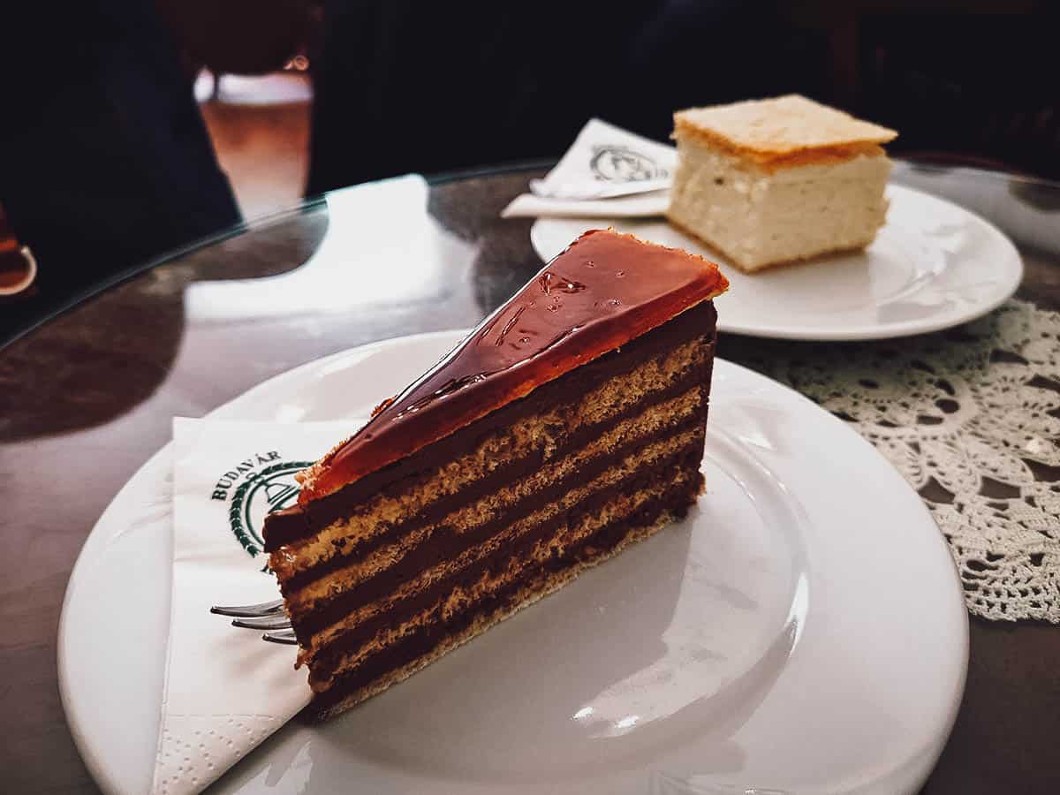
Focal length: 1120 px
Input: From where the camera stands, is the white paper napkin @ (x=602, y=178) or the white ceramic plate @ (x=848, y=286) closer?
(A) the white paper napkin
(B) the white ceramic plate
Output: B
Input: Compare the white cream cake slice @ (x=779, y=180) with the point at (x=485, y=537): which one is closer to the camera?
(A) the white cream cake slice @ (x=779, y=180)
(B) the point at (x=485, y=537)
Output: B
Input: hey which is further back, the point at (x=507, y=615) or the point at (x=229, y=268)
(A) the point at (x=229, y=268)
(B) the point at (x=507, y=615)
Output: A
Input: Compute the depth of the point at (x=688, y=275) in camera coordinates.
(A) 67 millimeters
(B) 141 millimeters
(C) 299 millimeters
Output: C
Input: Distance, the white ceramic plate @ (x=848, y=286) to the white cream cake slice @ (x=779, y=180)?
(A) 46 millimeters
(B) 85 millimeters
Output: A
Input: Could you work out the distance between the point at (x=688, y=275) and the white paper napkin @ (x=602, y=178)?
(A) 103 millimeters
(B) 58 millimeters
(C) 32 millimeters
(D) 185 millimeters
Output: D
